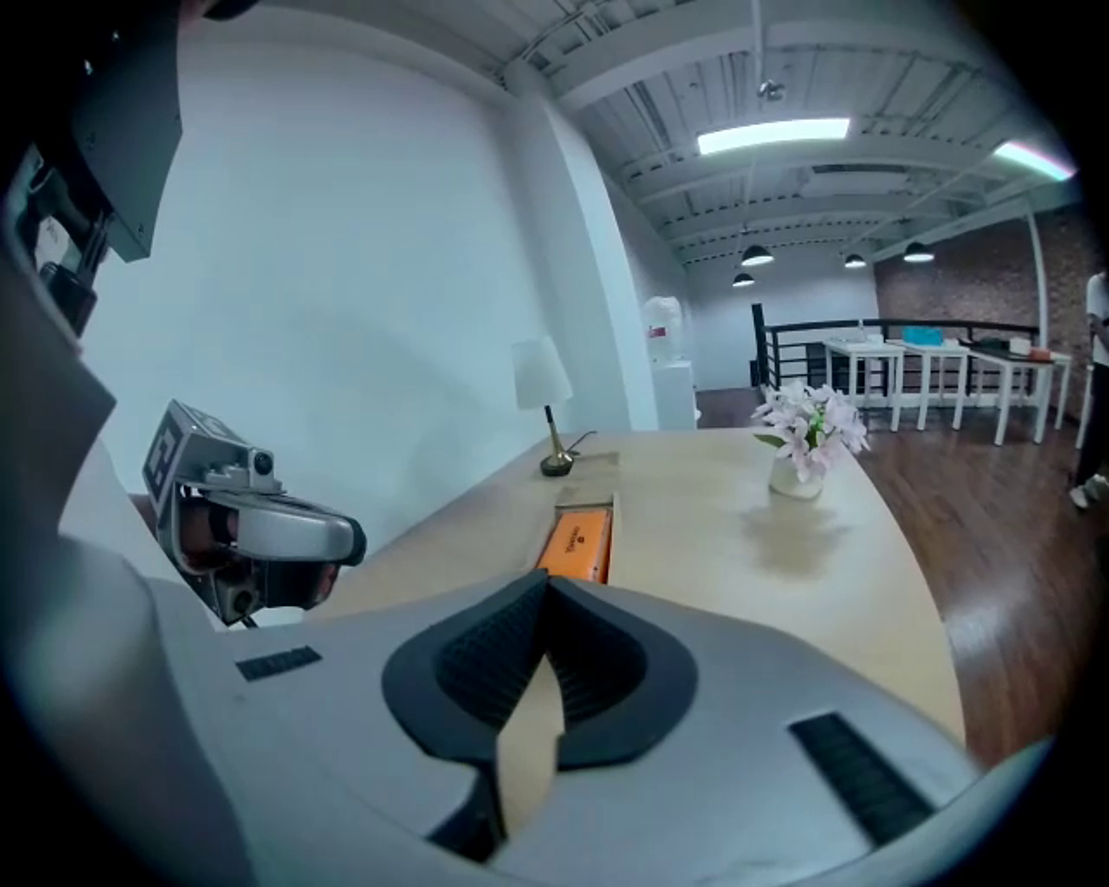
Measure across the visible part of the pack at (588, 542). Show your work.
Actual size ≈ 8.4 cm
Opposite edges: (550, 537), (609, 546)
Size in the image = √((609 - 550)² + (546 - 537)²) = 60 px
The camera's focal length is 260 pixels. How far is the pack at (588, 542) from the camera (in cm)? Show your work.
Depth = focal length · actual size / size in the image = 260 · 8.4 / 60 = 36.4 cm
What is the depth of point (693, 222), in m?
3.290
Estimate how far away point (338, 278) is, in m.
0.486
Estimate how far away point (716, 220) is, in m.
3.047
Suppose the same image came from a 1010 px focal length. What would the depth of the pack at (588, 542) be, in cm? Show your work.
Depth = focal length · actual size / size in the image = 1010 · 8.4 / 60 = 141.4 cm
